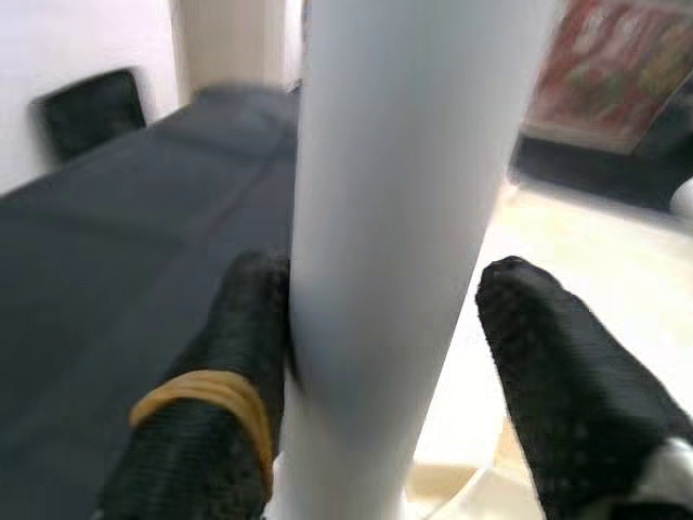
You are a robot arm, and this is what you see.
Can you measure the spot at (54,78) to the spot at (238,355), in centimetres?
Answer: about 101.8 cm
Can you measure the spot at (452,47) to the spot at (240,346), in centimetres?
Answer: about 5.1 cm
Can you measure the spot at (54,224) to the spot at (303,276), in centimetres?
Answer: about 35.9 cm
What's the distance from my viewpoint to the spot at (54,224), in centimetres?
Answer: about 35.0 cm
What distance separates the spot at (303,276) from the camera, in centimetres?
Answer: about 7.6 cm
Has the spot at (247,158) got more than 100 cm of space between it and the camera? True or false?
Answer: false
